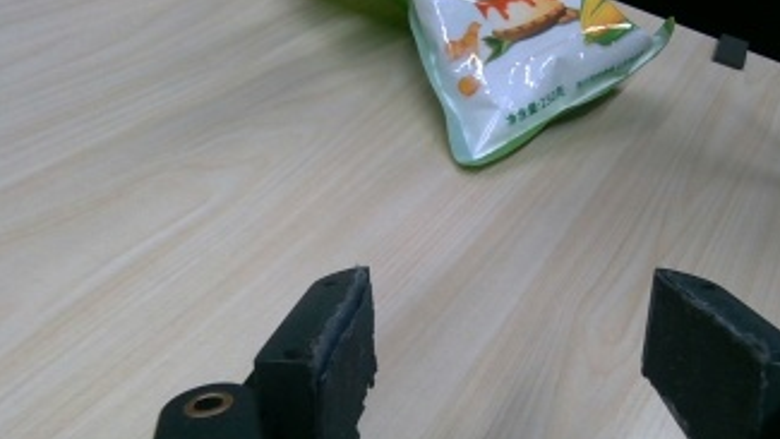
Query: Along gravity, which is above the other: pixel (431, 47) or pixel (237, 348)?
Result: Pixel (431, 47) is higher.
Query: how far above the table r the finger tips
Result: The tips are 2.4 inches up.
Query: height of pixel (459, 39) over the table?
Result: Its height is 1.4 inches.
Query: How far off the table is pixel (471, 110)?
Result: It's 0.7 inches up.
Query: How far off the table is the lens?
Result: It's 6.0 inches up.
